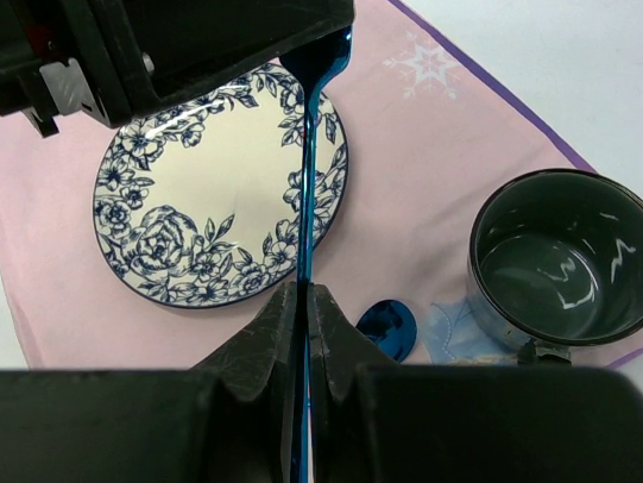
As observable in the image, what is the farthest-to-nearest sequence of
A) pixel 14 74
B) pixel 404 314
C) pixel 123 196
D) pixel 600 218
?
pixel 123 196 > pixel 404 314 > pixel 600 218 > pixel 14 74

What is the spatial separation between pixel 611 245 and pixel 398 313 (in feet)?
0.41

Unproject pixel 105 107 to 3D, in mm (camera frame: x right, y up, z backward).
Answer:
(-44, 27, -93)

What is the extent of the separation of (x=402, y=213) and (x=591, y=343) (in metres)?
0.15

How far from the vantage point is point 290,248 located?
13.54 inches

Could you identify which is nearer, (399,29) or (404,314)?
(404,314)

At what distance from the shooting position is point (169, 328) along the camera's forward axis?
1.151 ft

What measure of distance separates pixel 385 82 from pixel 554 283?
0.654ft

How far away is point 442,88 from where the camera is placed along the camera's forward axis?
36.9cm

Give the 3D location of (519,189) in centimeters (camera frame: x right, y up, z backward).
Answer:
(10.6, 2.8, -25.4)

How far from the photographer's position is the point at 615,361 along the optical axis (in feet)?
0.94

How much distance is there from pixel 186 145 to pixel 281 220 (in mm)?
118

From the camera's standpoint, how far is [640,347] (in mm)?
285

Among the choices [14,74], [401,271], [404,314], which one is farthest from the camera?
[401,271]

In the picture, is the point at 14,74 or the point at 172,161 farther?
the point at 172,161

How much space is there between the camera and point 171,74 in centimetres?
11.1

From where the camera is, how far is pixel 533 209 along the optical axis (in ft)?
0.92

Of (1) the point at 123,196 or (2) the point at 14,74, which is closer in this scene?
(2) the point at 14,74

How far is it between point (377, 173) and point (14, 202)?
340 mm

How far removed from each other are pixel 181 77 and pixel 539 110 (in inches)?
12.35

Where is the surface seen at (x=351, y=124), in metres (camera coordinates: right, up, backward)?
(0.024, 0.094, -0.375)

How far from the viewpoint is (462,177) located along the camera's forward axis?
34.2cm

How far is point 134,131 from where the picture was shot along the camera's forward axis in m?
0.40
